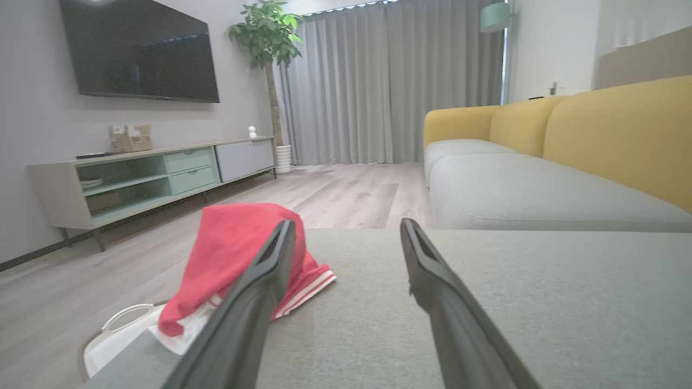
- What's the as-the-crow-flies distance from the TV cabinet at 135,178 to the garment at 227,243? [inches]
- 78.3in
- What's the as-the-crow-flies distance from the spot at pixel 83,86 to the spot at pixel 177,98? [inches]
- 27.0in
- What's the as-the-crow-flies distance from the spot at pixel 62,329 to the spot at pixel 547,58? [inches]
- 129.6in
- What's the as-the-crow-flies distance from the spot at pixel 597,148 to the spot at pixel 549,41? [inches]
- 63.7in
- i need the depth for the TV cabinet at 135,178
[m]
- 1.739m
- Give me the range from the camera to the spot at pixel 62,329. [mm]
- 830mm
